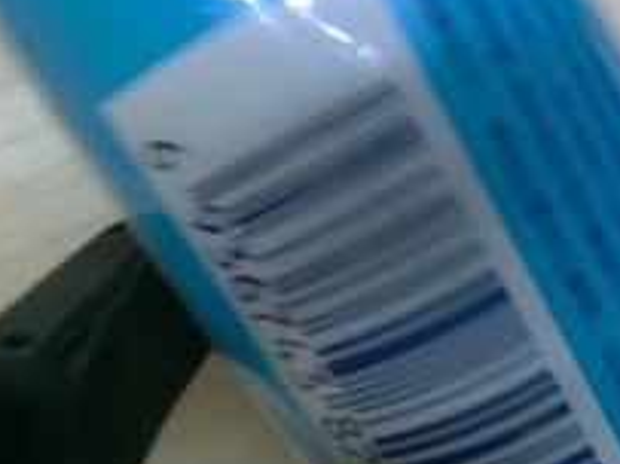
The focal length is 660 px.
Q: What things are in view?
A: Blue package with a barcode, black gripper part, pale surface
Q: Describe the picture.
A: A blurry close-up shows a blue package with a white barcode label over a pale, wood-like surface, with a black part at the lower left.
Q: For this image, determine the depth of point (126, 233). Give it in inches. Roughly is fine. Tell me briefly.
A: 3in, roughly.
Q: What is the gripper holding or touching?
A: Its black part is right beside a blue package, but it's unclear whether it is gripping it.
